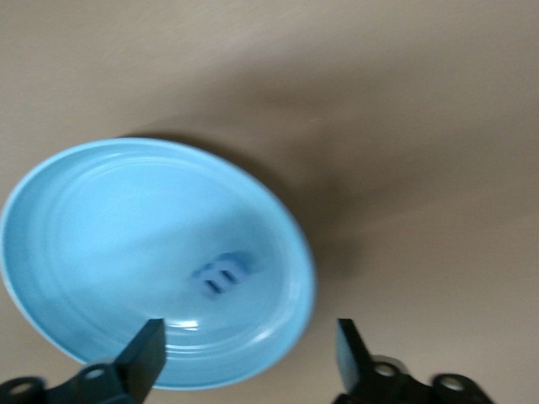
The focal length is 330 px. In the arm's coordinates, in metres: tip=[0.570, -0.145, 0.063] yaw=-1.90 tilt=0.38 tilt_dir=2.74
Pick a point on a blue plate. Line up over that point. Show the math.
Blue plate: pixel (126, 231)
Going straight down, the gripper lands at: (258, 260)
Offset right in the picture: about -0.086 m
Offset up in the picture: about 0.020 m
Picture right, in the arm's axes = (cos(yaw), sin(yaw)) = (cos(-1.90), sin(-1.90)) = (-0.323, -0.946)
Picture up, in the arm's axes = (-sin(yaw), cos(yaw)) = (0.946, -0.323)
Move = offset right * picture right + offset up * picture up = -0.086 * (-0.323, -0.946) + 0.020 * (0.946, -0.323) = (0.047, 0.075) m
Target = tip + move = (0.570, -0.145) + (0.047, 0.075) = (0.617, -0.070) m
Length of the move = sqrt(0.047^2 + 0.075^2) = 0.089 m
Already lined up (within 0.02 m)? 0.089 >= 0.02, so no
